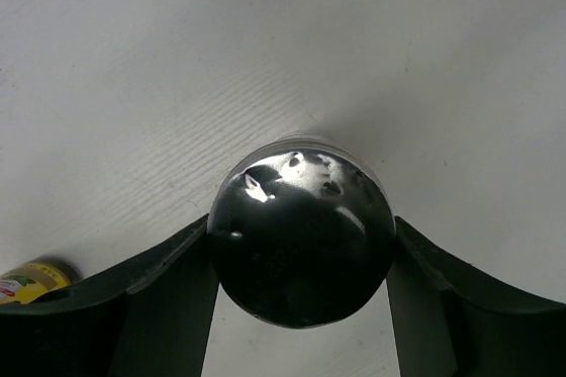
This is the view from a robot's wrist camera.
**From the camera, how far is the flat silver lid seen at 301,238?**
Its depth is about 0.115 meters.

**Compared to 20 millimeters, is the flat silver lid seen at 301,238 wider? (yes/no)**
Yes.

